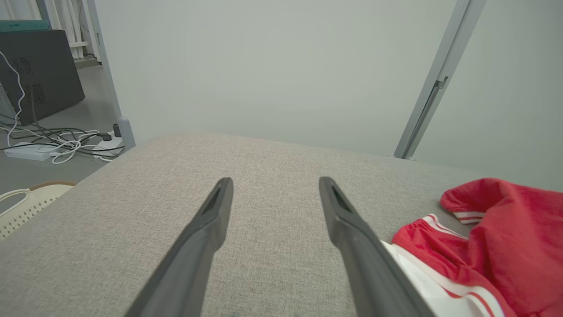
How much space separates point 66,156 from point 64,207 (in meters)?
1.045

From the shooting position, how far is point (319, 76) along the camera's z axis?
632mm

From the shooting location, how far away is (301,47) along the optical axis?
23.58 inches

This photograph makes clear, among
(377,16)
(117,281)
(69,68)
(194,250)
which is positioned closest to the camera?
(194,250)

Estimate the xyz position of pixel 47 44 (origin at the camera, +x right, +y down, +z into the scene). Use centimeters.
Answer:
(-140.7, -74.7, 121.2)

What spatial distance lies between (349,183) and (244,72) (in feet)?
1.645

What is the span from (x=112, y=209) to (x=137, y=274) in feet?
0.344

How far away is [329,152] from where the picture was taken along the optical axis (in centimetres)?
41.8

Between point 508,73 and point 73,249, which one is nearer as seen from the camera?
point 73,249

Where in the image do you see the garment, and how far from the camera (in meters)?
(492,246), 0.193 meters

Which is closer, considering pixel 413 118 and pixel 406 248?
pixel 406 248

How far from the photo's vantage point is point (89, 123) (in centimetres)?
127.2

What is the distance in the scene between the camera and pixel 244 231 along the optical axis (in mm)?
227

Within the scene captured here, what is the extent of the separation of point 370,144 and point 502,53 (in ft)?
1.349

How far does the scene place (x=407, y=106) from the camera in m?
0.644

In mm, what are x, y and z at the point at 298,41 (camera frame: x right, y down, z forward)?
(48, -349, 592)

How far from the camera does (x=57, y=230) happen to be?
219mm

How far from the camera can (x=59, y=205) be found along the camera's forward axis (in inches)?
10.12
